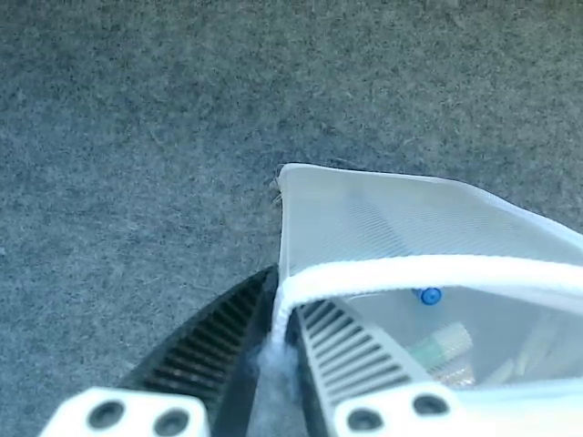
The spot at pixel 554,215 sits 0.304 metres from the camera.
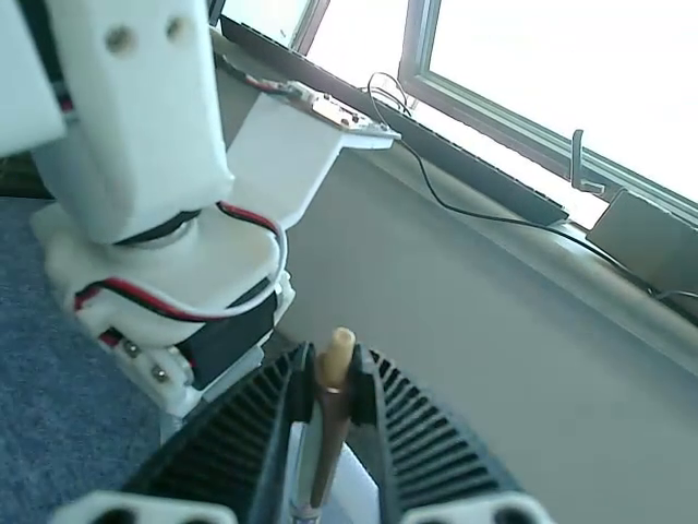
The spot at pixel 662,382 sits 0.381 metres from the camera.
